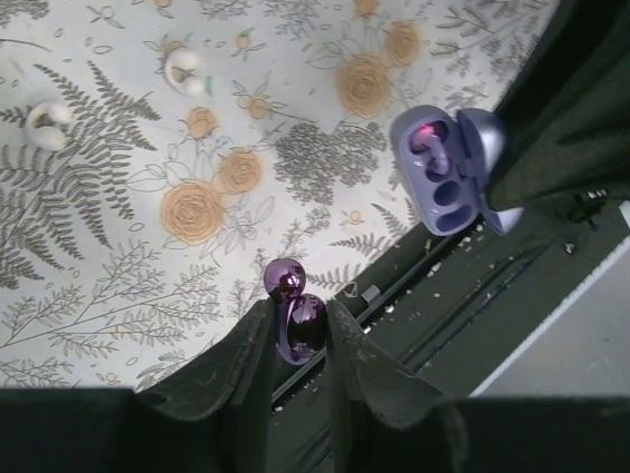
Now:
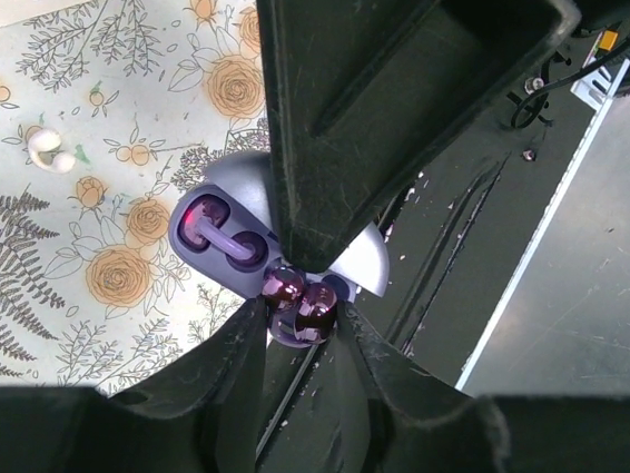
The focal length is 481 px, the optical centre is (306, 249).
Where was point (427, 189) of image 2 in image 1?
[480, 244]
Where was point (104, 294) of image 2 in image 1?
[171, 223]
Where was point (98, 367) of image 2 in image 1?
[136, 290]
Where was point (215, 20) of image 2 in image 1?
[370, 20]
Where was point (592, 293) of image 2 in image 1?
[571, 389]
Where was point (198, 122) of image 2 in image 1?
[319, 102]
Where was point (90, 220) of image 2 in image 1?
[189, 149]
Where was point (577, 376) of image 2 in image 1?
hidden
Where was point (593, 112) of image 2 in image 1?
[629, 233]
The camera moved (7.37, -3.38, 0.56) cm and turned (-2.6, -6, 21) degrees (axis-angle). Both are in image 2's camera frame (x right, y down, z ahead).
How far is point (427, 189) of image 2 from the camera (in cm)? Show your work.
Same point in image 1: (480, 244)
Lens distortion: small
Corrected for the turn = (480, 244) rotated by (2.6, 6, -21) degrees = (521, 147)
Shift in x = 521 - 427 = 94 px
Pixels from centre = 521 - 306 = 215 px
Depth = (focal length * move right - pixels from centre * move ahead) / shift = (481 * 7.37 - 215 * 0.56) / 94 = (3544.97 - 120.4) / 94 = 3424.57 / 94 = 36.4 cm
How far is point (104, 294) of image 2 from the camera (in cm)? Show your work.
Same point in image 1: (171, 223)
Lens distortion: small
Corrected for the turn = (171, 223) rotated by (2.6, 6, -21) degrees = (219, 242)
Shift in x = 219 - 104 = 115 px
Pixels from centre = 219 - 306 = -87 px
Depth = (focal length * move right - pixels from centre * move ahead) / shift = (481 * 7.37 - (-87) * 0.56) / 115 = (3544.97 - (-48.72)) / 115 = 3593.69 / 115 = 31.2 cm
